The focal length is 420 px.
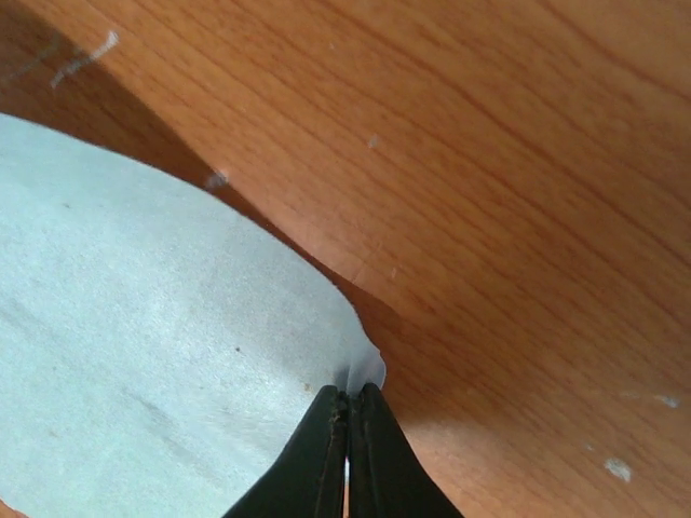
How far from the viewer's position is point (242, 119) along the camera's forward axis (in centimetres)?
8.4

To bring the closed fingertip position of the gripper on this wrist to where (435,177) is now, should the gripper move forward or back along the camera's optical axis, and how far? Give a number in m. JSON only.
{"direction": "back", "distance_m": 0.017}

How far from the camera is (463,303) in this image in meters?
0.085

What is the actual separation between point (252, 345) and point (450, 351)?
0.045 metres

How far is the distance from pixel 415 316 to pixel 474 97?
0.043m

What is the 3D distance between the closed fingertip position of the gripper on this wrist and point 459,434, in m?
0.025

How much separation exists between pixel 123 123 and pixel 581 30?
0.293 feet

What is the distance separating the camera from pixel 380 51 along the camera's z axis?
0.246ft

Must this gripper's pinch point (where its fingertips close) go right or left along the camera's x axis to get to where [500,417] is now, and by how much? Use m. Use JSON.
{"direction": "right", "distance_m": 0.032}

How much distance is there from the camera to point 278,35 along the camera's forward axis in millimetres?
78

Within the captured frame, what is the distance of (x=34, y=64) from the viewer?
9.1cm

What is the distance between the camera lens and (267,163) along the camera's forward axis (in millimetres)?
86

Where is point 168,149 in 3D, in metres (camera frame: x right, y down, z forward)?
(-0.038, -0.023, 0.090)

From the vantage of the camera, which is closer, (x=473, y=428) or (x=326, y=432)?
(x=326, y=432)

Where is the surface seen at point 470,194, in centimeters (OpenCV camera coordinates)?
(2.3, -1.2, 7.8)

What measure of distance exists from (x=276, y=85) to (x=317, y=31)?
1.2 centimetres

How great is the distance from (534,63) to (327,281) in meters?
0.055

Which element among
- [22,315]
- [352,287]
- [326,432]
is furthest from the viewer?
[22,315]

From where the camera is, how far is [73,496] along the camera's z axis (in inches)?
5.08

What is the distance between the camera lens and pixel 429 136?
0.077 metres

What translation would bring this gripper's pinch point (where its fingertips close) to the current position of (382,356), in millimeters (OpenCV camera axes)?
(7, -11, -4)

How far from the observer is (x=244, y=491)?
0.368 feet

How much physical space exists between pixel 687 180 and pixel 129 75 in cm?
10.7

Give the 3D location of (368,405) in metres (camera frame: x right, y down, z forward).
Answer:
(0.004, 0.027, 0.078)

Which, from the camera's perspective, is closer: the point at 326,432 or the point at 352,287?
the point at 326,432

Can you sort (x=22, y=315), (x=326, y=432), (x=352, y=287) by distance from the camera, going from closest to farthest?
(x=326, y=432) → (x=352, y=287) → (x=22, y=315)
